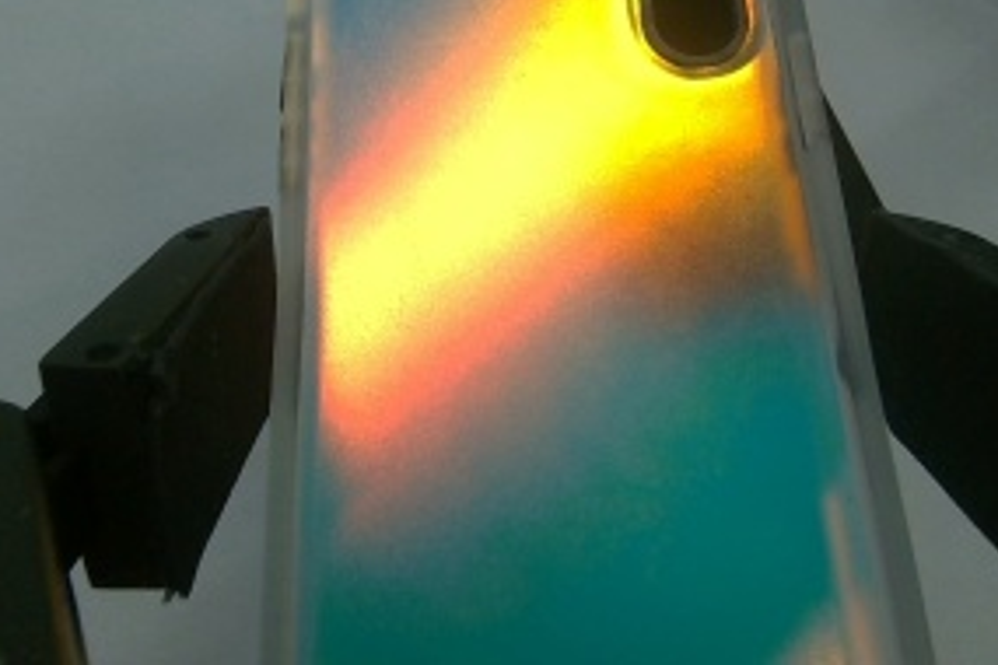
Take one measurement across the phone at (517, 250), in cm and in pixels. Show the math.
Physical size ≈ 6.4 cm
Opposite edges: (281, 250), (845, 250)
Size in the image = 845 − 281 = 564 px
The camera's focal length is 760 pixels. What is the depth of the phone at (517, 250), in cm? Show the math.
Depth = focal length × physical size / size in the image = 760 × 6.4 / 564 = 8.6 cm
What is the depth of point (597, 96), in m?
0.09
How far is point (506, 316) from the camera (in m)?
0.09
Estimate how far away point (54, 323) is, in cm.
16.9
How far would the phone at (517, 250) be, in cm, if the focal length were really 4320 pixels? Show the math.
Depth = focal length × physical size / size in the image = 4320 × 6.4 / 564 = 49.0 cm
